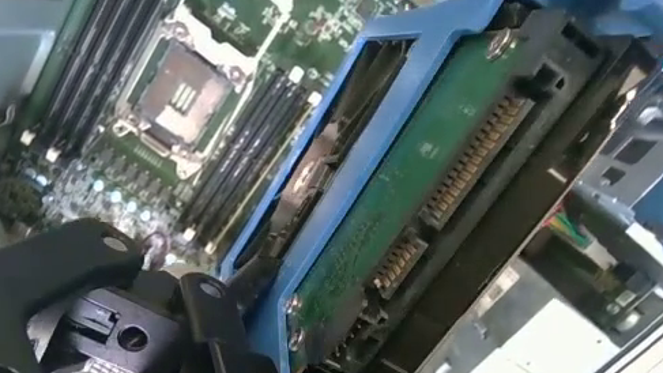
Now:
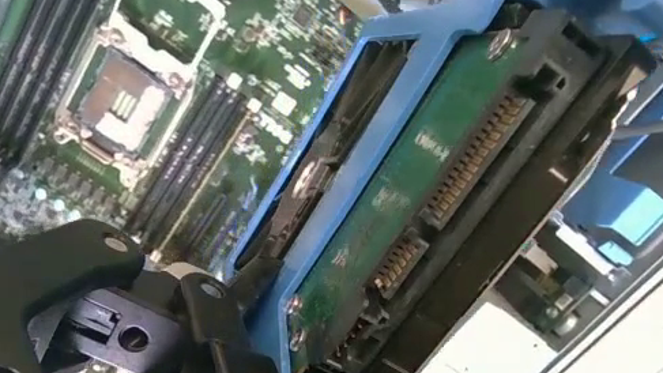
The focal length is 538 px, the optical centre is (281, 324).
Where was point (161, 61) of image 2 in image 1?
[223, 54]
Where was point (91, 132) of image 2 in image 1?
[150, 124]
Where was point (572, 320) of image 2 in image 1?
[634, 317]
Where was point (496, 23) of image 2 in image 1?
on the gripper
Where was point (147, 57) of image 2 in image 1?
[210, 50]
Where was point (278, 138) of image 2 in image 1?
hidden
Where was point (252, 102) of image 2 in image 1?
[313, 96]
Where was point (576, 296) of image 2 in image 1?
[639, 293]
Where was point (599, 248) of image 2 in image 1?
out of view
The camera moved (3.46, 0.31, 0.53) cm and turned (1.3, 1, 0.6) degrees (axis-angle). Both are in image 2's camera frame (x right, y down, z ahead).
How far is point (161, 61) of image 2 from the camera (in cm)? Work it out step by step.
Match in image 1: (223, 54)
Lens distortion: small
With the camera's turn undone = (223, 54) rotated by (-1.3, -1, -0.6) degrees = (211, 69)
Shift in x = 211 - 161 = 50 px
Pixels from centre = 211 - 281 = -70 px
Depth = (focal length · move right - pixels from centre · move ahead) / shift = (538 · 3.46 - (-70) · 0.53) / 50 = (1861.48 - (-37.1)) / 50 = 1898.58 / 50 = 38.0 cm
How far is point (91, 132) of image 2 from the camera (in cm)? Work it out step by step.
Match in image 1: (150, 124)
Lens distortion: small
With the camera's turn undone = (150, 124) rotated by (-1.3, -1, -0.6) degrees = (139, 138)
Shift in x = 139 - 91 = 48 px
Pixels from centre = 139 - 281 = -142 px
Depth = (focal length · move right - pixels from centre · move ahead) / shift = (538 · 3.46 - (-142) · 0.53) / 48 = (1861.48 - (-75.26)) / 48 = 1936.74 / 48 = 40.3 cm
